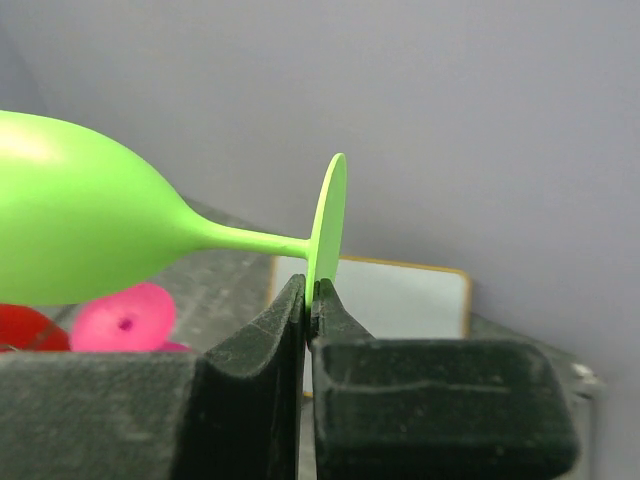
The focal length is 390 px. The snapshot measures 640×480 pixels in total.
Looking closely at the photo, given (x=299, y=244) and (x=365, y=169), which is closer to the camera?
(x=299, y=244)

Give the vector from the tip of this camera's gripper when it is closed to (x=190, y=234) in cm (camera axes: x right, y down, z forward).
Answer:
(-5.0, -1.8, 0.4)

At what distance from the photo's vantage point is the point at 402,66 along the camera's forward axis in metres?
0.45

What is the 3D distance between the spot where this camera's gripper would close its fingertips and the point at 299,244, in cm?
1.7

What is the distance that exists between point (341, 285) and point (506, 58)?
36.0 cm

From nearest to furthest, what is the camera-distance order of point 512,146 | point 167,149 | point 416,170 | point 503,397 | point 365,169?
point 503,397
point 512,146
point 416,170
point 365,169
point 167,149

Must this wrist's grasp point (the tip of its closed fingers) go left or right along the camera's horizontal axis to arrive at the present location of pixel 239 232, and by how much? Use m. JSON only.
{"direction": "left", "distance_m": 0.032}

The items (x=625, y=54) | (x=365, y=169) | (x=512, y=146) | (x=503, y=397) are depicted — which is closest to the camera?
(x=503, y=397)

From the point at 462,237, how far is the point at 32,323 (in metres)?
0.55

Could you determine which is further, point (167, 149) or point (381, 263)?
point (167, 149)

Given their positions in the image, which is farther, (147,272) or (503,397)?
(147,272)

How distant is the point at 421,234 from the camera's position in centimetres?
62.4

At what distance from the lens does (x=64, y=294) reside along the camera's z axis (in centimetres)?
14.5

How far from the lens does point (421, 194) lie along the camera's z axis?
0.57 metres

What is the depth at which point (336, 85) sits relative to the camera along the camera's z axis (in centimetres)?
50.6

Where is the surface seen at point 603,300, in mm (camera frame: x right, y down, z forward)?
(387, 89, 546)

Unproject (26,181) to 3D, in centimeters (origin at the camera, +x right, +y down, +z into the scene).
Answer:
(-10.0, -1.8, 12.9)

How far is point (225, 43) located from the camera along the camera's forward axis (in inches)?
21.18

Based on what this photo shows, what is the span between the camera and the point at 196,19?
1.743ft

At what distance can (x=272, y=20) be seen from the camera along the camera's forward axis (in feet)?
1.58

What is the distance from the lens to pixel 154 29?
1.886 ft

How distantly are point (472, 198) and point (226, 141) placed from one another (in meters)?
0.41

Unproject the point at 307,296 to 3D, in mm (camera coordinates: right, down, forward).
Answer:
(-6, 19, 128)

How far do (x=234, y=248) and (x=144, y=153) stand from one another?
0.76m

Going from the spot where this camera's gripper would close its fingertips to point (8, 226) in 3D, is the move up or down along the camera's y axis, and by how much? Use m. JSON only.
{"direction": "up", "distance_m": 0.020}

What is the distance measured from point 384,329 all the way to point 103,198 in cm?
49.9

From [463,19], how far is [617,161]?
219mm
